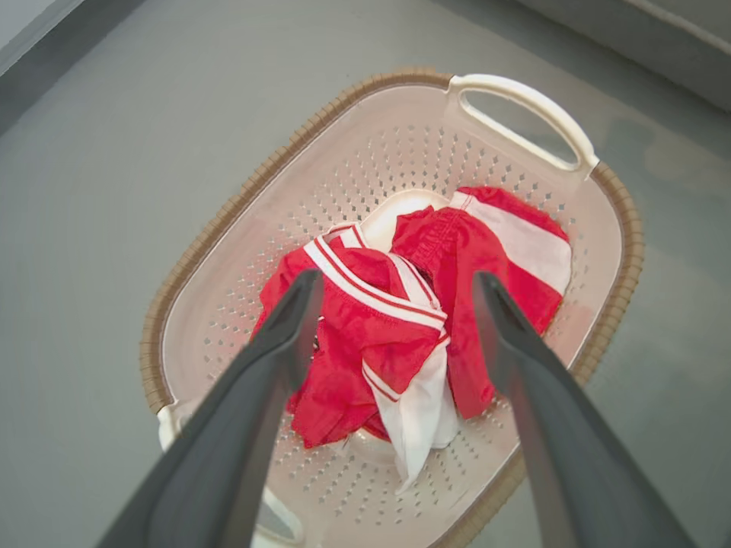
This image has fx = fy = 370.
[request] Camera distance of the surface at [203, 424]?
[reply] 2.6 inches
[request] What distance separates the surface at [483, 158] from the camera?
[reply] 11.7 inches
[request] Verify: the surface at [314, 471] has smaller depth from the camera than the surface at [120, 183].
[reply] yes
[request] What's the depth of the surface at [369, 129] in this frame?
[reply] 11.6 inches
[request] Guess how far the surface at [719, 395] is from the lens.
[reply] 12.6 inches
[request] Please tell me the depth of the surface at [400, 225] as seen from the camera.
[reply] 14.3 inches
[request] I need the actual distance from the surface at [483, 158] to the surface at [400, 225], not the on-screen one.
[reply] 4.0 inches
